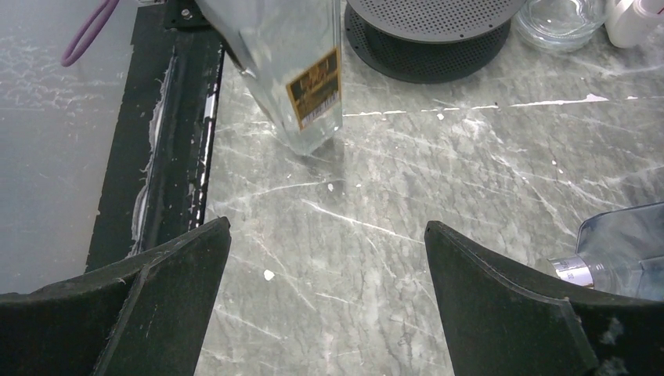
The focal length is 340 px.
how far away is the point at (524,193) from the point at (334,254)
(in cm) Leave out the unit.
19.6
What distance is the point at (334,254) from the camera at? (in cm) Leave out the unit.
33.0
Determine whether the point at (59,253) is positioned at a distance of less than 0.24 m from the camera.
No.
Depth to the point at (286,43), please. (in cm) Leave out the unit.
20.5
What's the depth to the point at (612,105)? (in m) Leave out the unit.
0.356
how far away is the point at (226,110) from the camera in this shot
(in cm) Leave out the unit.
39.9
